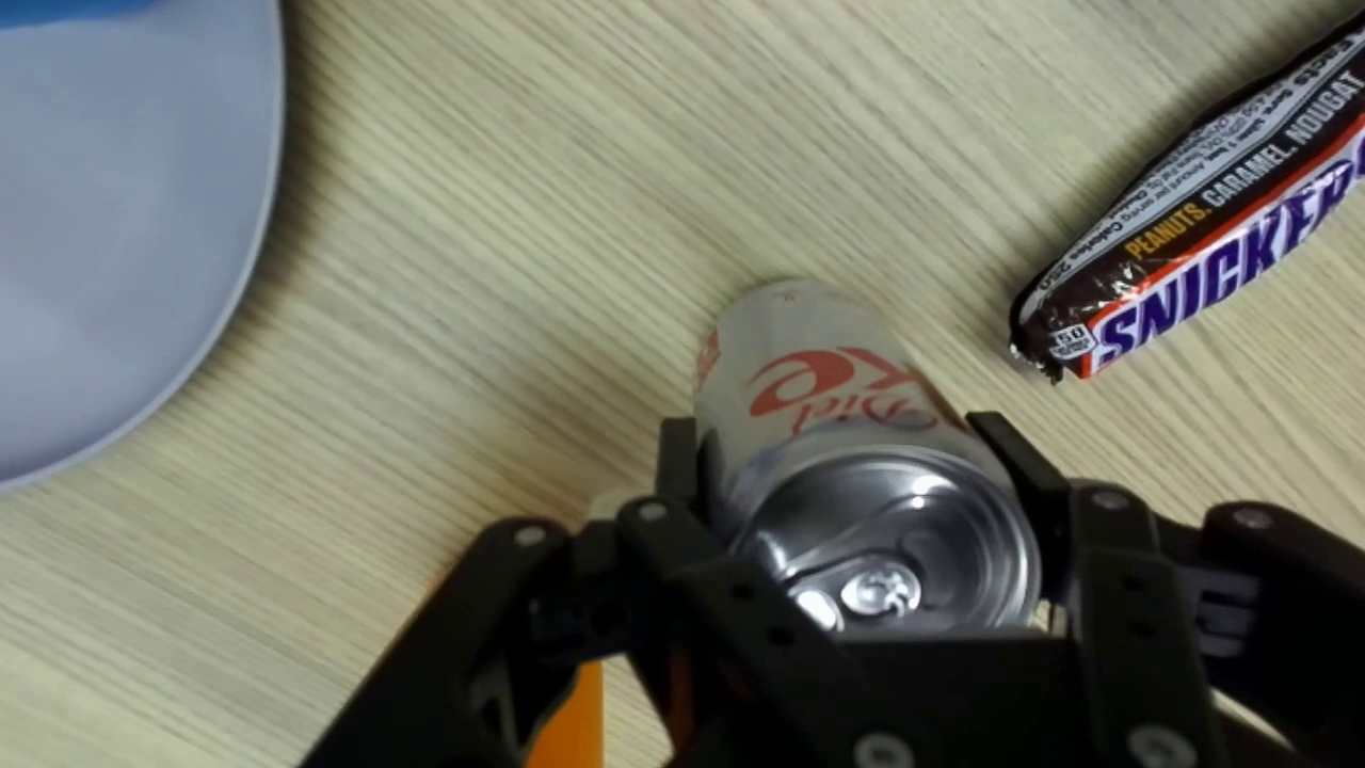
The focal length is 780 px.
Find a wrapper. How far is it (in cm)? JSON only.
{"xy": [1204, 235], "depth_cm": 18.5}
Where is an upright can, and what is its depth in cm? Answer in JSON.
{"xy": [811, 373], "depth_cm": 15.1}
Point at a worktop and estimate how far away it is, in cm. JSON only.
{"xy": [479, 213], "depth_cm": 21.1}
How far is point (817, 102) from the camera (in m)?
0.200
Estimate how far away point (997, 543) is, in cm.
12.9
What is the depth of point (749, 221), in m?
0.211
